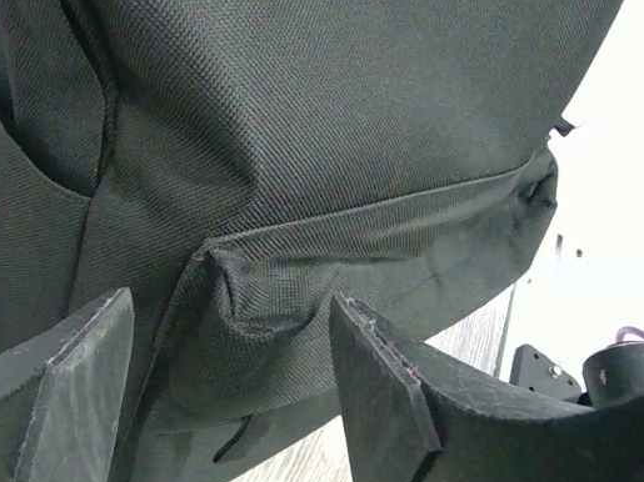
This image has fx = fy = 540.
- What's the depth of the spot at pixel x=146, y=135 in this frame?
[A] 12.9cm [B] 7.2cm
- A
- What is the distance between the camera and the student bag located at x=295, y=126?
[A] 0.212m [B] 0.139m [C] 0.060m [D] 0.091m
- B
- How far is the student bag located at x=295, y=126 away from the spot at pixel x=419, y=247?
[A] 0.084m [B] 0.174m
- A
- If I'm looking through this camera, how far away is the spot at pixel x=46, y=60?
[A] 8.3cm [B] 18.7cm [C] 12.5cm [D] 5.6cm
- C
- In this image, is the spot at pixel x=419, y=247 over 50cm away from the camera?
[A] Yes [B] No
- B
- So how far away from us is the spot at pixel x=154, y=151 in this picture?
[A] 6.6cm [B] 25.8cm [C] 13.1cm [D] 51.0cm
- C
